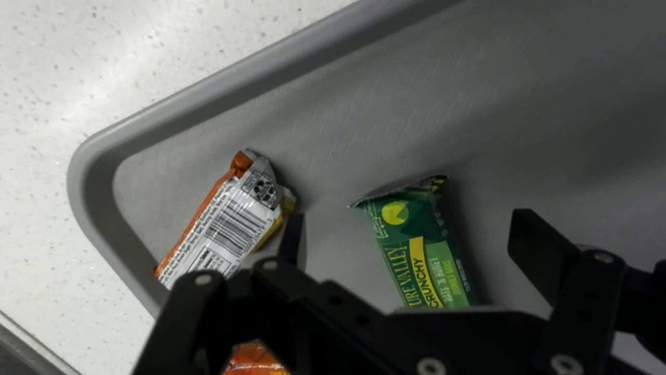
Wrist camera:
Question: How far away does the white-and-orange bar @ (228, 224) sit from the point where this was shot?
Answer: 21.6 cm

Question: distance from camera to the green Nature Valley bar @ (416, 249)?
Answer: 21.2 cm

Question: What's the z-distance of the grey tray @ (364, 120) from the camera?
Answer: 20.6 cm

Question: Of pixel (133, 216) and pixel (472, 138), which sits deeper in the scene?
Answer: pixel (133, 216)

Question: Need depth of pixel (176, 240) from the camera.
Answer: 26.2 cm

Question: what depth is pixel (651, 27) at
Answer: 17.0 cm

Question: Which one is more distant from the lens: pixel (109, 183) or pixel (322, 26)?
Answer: pixel (109, 183)

